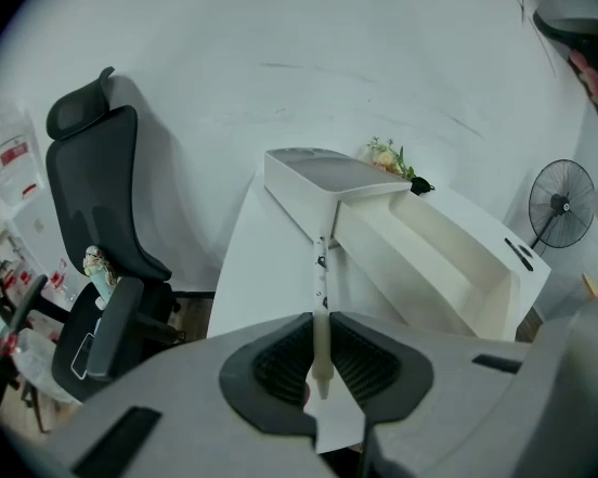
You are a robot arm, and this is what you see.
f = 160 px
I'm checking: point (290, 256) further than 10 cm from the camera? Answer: yes
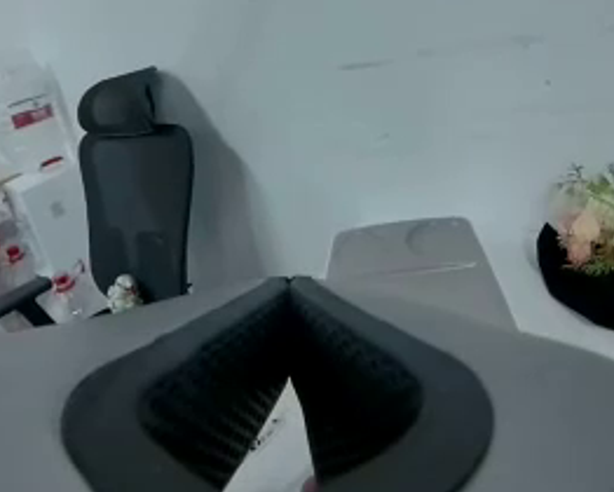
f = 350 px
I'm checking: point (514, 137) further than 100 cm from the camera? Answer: no
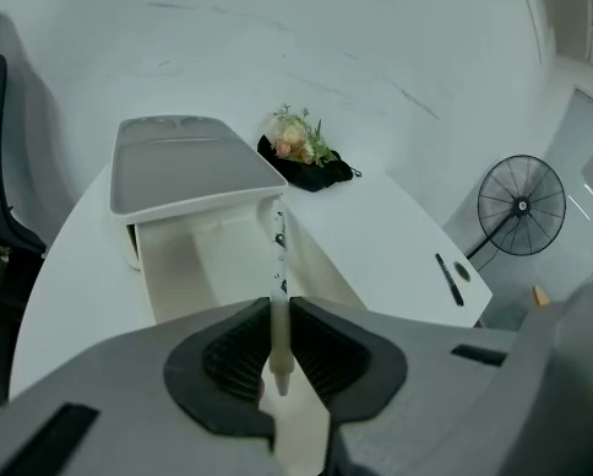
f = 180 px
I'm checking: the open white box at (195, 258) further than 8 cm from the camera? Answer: yes
